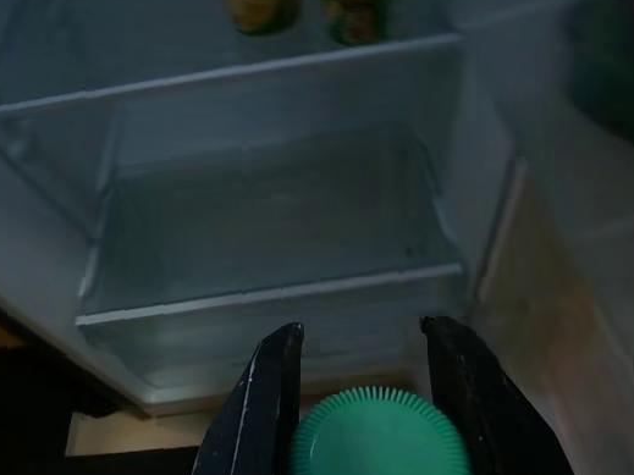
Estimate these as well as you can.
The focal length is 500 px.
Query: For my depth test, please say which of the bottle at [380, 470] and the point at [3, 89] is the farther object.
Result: point at [3, 89]
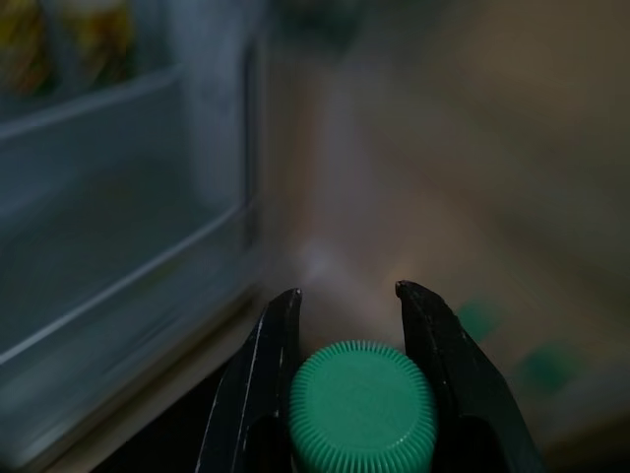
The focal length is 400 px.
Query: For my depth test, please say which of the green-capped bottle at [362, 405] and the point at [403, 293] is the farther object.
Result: point at [403, 293]
